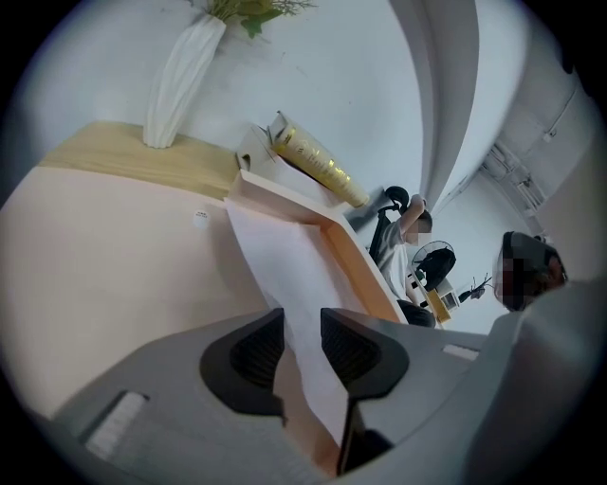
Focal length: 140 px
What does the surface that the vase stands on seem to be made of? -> Wood
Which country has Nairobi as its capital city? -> Kenya
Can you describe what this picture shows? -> A gripper's black fingers reach towards a pale sheet lying in a shallow tray on a table, with a vase of greenery nearby and people in the background.
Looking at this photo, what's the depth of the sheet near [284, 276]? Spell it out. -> one hundred seventy-four millimetres
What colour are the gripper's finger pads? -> Black
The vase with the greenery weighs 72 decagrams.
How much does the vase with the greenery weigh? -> 72 decagrams
